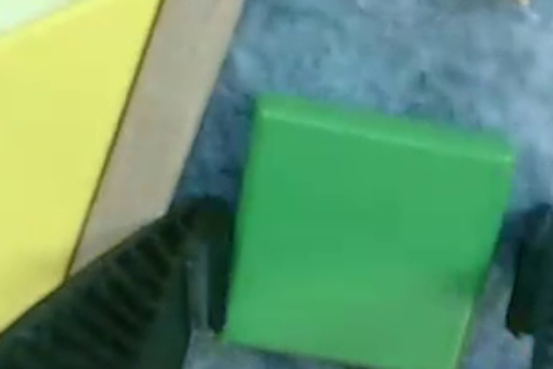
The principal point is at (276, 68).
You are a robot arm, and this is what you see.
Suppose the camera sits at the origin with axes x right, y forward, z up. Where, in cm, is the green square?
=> (1.3, 10.8, -1.9)
